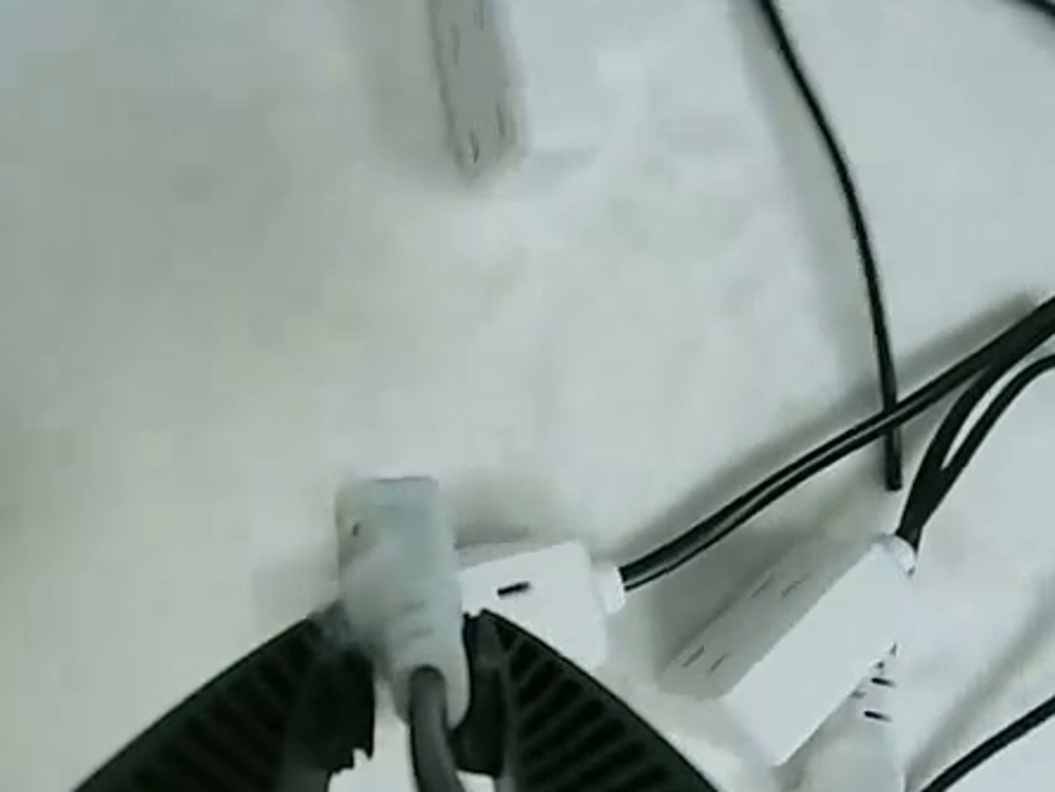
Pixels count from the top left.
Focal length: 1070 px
Would the white plug at (x=795, y=646) be narrow enough to fit between fingers spread 70 millimetres apart?

Yes

With the gripper camera fixed, should the white plug at (x=795, y=646) be shifted right or left to centre it horizontally?

Left

